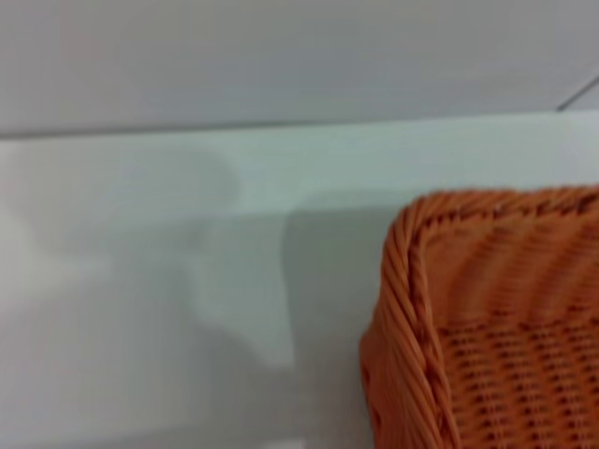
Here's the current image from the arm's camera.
> Depth reading at the table @ 160,310, in centimetres?
29.0 cm
> How far does the camera sit from the spot at 303,312, in centimetres?
30.6 cm
> 20 cm — is the spot at 131,59 closer than that to the camera?
No
> Looking at this photo, what's the depth of the spot at 164,60, in centimetres?
26.5 cm
